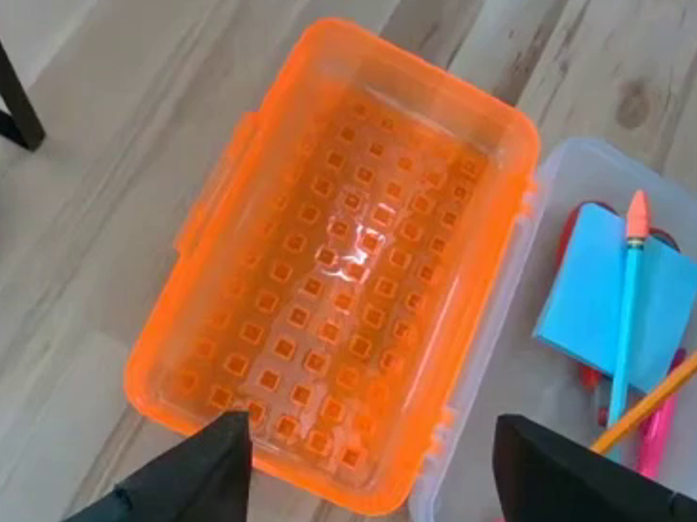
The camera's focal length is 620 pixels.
Input: For the orange lid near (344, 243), the stationary target, which direction must the blue notepad be moved horizontally in the image?
Output: Left.
Input: Would the fingertips end up beyond the blue notepad if the gripper moved forward exactly 270 millimetres?
Output: Yes.
